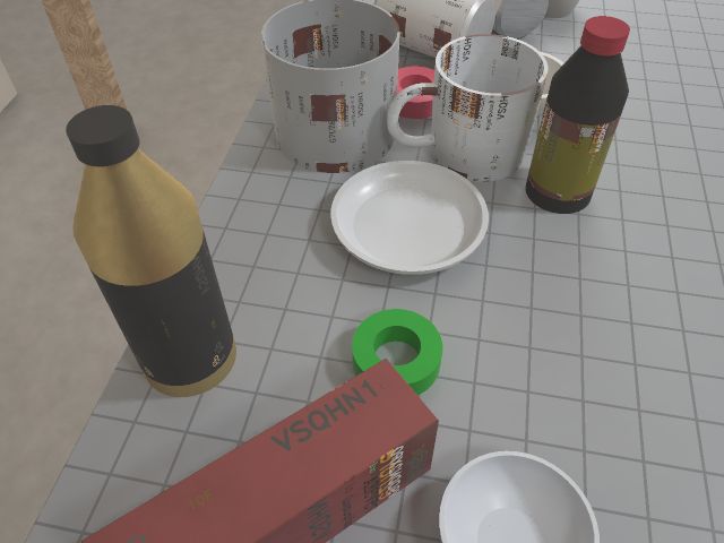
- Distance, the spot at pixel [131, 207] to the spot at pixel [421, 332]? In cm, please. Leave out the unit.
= 21.0
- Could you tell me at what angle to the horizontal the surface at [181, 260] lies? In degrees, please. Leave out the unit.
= 90
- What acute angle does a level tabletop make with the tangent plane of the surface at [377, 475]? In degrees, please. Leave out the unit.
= 90
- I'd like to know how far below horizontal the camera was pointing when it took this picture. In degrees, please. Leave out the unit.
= 50
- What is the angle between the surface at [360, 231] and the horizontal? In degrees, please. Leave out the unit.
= 1
